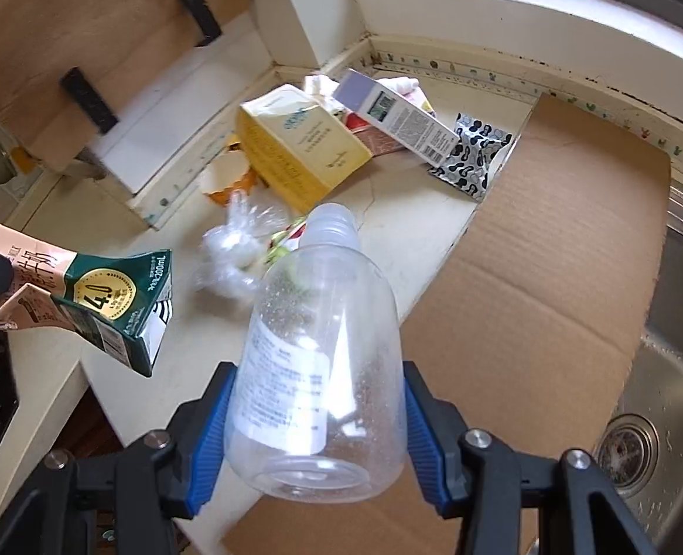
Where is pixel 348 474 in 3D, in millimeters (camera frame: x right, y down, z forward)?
(2, 48, 78)

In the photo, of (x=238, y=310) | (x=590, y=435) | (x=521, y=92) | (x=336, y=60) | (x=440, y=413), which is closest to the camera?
(x=440, y=413)

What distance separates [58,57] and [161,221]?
238 millimetres

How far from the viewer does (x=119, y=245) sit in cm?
40.5

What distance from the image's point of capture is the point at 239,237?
29.4cm

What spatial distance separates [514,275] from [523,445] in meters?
0.12

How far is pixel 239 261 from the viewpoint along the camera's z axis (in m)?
0.30

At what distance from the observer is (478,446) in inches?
2.87

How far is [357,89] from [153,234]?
288 millimetres

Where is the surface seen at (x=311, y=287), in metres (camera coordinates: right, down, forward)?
(-0.009, 0.003, 0.109)

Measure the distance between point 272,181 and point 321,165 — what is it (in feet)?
0.17

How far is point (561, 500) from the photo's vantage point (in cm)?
5.7

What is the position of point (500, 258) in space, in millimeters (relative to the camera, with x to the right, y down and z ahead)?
(118, -14, 247)

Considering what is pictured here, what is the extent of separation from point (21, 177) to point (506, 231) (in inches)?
36.16

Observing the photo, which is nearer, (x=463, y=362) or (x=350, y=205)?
(x=463, y=362)

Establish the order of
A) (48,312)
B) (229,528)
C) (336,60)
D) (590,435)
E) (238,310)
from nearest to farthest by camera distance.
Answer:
(48,312), (590,435), (229,528), (238,310), (336,60)

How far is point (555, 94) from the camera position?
1.009 ft

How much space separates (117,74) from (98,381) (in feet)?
1.04

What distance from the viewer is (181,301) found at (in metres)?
0.32

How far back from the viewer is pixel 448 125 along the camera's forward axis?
33.8 cm

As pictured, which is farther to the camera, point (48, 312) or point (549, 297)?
point (549, 297)

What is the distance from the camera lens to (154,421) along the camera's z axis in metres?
0.27

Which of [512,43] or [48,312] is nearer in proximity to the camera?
[48,312]
